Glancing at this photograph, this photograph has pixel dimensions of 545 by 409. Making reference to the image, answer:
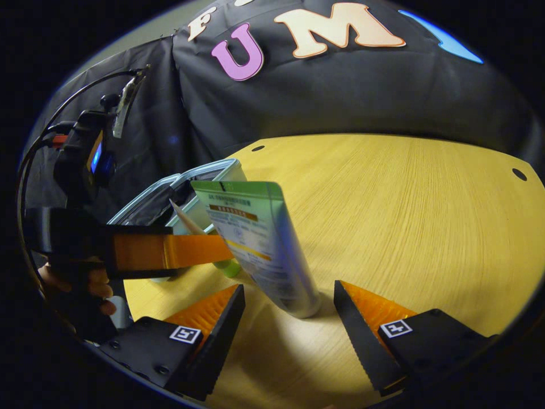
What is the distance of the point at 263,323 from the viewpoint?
0.16 metres

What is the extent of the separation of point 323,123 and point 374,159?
0.31m

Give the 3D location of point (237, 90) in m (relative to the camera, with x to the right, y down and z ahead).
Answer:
(-0.169, -0.570, 0.644)

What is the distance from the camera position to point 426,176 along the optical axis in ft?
0.79

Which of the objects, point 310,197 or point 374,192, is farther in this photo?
point 310,197

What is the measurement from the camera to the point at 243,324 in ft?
0.54

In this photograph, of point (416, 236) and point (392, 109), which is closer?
point (416, 236)

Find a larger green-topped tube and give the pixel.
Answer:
(259, 238)

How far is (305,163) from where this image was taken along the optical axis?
442 millimetres

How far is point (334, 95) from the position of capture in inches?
17.93

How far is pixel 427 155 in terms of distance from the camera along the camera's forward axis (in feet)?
0.94

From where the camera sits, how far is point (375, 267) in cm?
16.6

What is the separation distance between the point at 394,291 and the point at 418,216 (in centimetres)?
12.6

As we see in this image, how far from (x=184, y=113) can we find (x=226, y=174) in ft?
2.86

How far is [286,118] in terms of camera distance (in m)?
0.63

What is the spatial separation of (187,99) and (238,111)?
17.77 inches

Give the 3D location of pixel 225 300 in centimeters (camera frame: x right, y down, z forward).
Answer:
(-3.7, 8.1, 11.7)

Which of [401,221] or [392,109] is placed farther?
[392,109]
